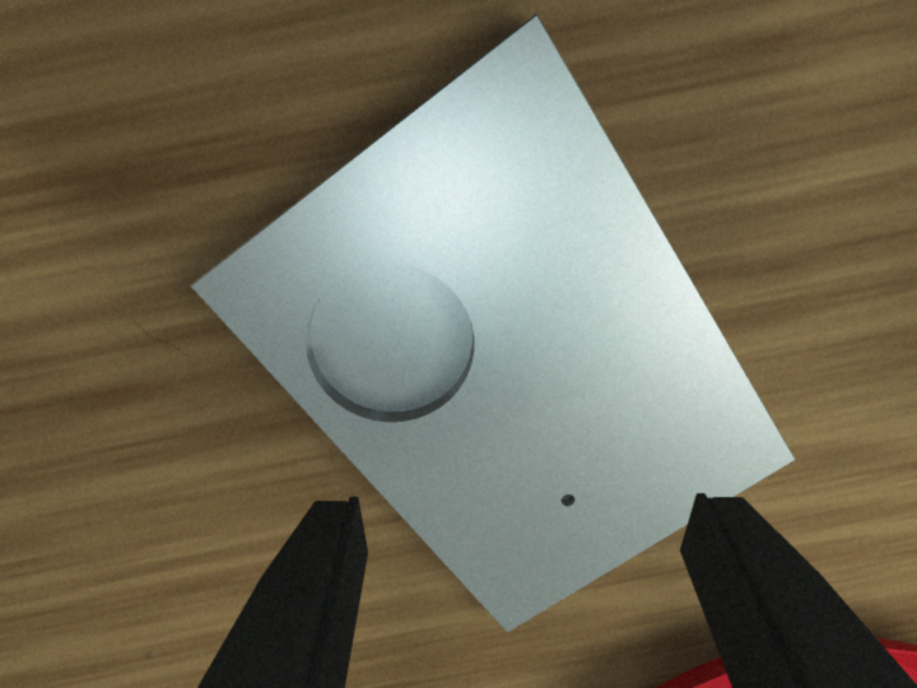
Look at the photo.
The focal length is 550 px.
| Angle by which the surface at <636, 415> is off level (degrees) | 0 |
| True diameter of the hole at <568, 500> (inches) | 0.2 |
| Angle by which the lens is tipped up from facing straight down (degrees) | 19 |
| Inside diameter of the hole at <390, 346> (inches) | 1.9 |
